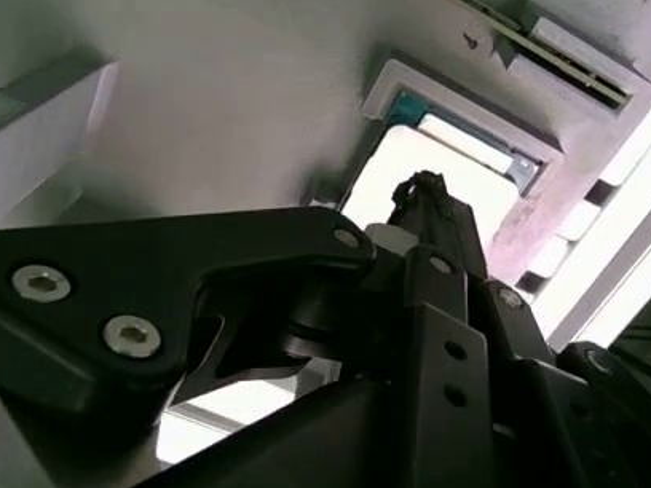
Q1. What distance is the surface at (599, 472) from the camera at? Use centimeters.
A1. 8 cm

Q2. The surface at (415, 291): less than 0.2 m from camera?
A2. yes

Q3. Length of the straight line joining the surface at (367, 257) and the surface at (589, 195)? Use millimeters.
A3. 116 mm

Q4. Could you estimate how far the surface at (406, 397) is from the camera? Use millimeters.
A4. 81 mm

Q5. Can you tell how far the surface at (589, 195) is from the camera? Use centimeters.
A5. 20 cm

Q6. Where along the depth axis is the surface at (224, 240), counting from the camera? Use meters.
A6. 0.10 m

